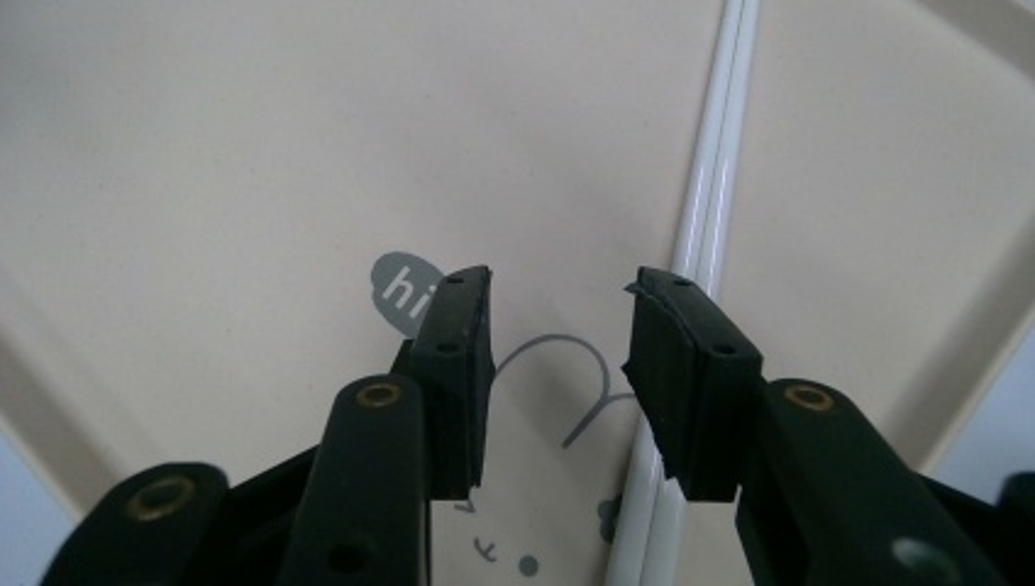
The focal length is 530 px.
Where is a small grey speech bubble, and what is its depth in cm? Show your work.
Location: (403, 274)
Endpoints: (387, 319), (414, 256)
Apparent size = √((414 - 387)² + (319 - 256)²) = 69 px
True size ≈ 1.8 cm
Distance from the camera = focal length · true size / apparent size = 530 · 1.8 / 69 = 13.8 cm
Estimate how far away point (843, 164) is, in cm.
15.0
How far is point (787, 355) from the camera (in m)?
0.14
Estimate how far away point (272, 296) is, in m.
0.14
